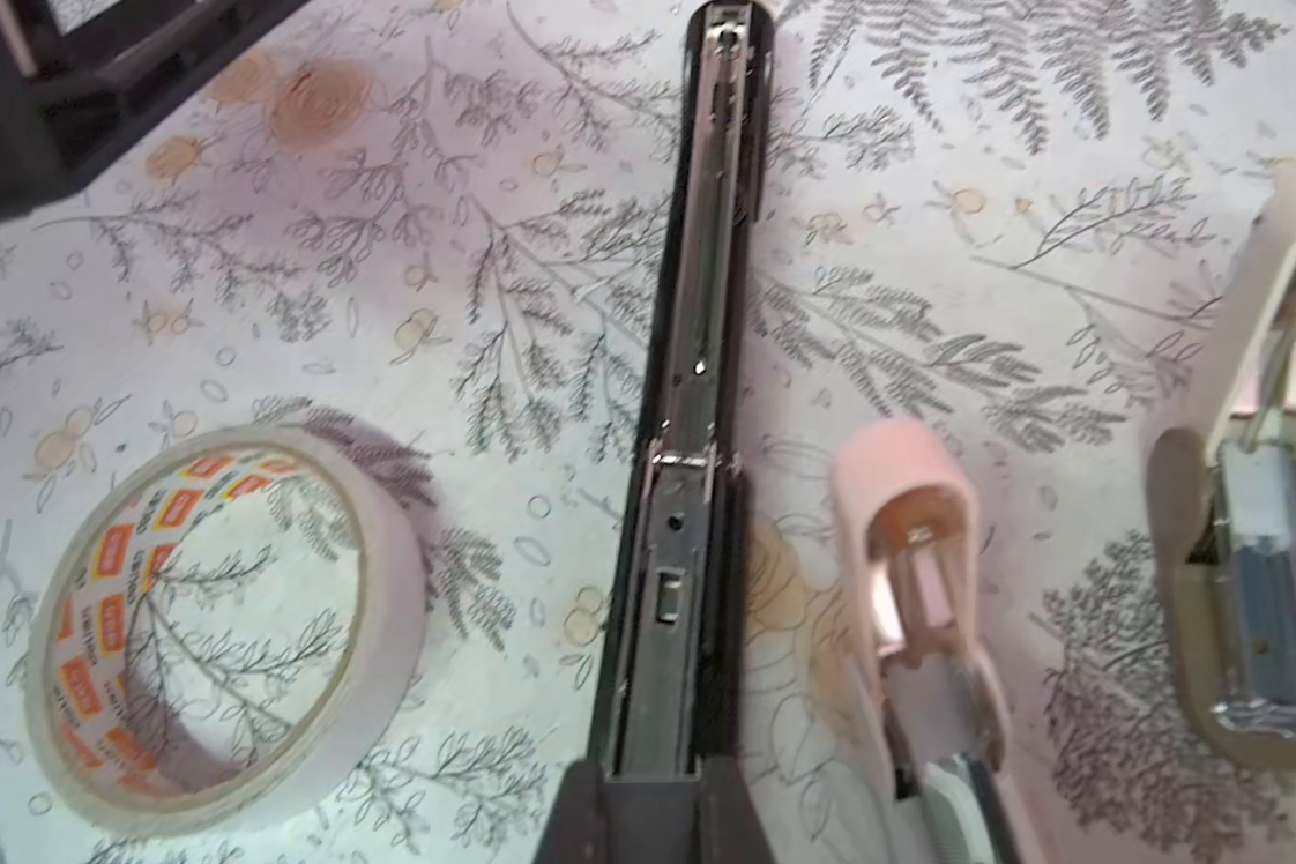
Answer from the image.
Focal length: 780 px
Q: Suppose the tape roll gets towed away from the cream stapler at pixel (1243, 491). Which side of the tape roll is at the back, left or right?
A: Right.
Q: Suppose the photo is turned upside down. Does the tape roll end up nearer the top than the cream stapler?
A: Yes.
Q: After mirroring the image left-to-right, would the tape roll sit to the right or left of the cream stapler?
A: Right.
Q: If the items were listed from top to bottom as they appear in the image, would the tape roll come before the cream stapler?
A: No.
